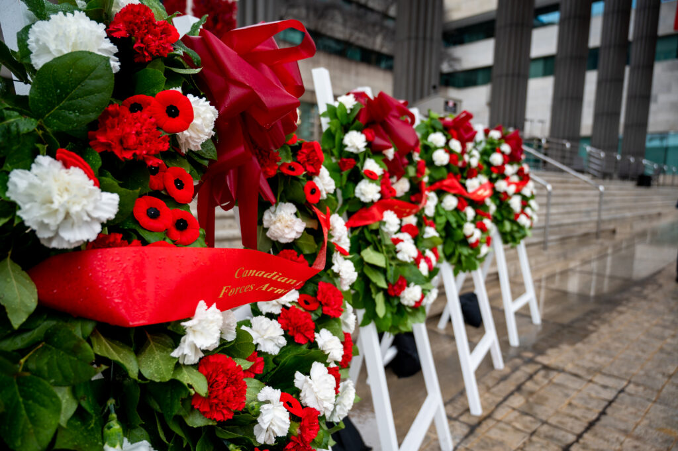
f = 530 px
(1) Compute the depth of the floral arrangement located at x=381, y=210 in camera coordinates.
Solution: 147.8 cm
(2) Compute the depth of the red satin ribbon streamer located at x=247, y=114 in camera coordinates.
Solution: 91.3 cm
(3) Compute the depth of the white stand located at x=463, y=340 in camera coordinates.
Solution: 203.3 cm
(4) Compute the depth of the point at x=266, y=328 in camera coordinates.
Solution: 97.7 cm
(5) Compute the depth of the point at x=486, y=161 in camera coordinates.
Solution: 243.3 cm
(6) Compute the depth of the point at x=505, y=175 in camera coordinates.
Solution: 250.0 cm
